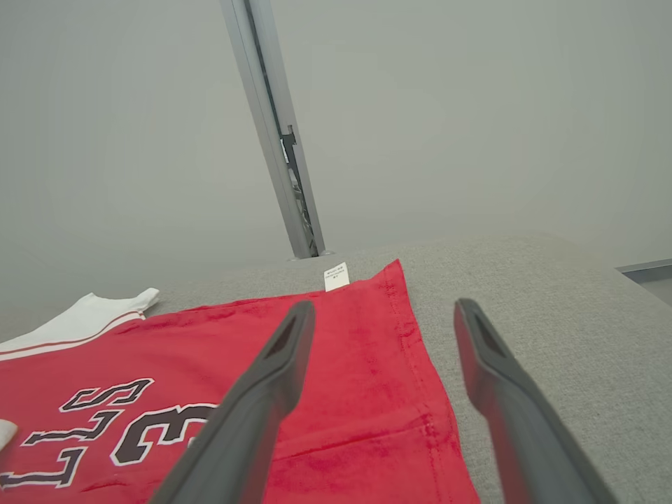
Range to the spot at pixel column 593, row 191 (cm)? 68.5cm
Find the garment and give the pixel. column 352, row 392
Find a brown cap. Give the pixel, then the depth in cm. not in view
